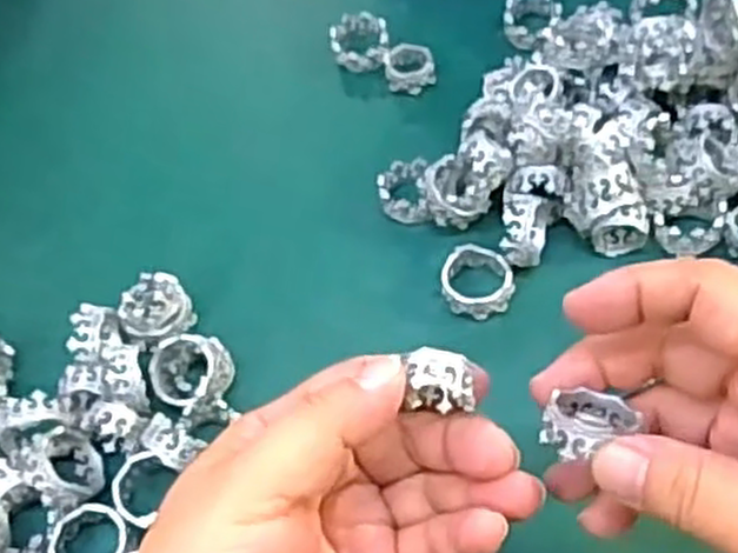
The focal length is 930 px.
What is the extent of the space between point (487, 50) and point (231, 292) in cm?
17.4

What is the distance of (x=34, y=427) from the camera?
1.078 ft

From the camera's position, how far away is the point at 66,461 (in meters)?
0.34

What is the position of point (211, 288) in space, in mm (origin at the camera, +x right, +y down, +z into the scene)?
(-64, 6, 389)

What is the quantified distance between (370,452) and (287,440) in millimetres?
40

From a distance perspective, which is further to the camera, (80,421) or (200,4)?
(200,4)

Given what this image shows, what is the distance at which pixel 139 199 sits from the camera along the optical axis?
1.403 feet

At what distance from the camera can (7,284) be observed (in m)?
0.41

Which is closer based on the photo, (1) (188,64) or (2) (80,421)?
(2) (80,421)

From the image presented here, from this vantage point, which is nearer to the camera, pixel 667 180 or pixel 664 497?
pixel 664 497

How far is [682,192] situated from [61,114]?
0.29 metres

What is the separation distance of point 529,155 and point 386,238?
69 mm

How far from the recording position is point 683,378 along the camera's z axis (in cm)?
25.1

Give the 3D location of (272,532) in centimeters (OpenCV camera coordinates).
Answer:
(-2.4, 6.4, 23.0)

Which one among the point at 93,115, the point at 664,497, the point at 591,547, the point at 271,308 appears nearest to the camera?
the point at 664,497

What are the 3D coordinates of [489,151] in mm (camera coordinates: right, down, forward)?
(47, -48, 365)

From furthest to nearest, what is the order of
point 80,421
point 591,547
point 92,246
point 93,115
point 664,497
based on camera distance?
point 93,115 → point 92,246 → point 80,421 → point 591,547 → point 664,497

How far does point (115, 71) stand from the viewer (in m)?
0.48

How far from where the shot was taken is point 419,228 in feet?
1.28

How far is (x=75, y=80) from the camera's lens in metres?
0.48

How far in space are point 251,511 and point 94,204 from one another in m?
0.24

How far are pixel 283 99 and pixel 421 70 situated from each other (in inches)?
2.67

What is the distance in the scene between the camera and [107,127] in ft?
1.50
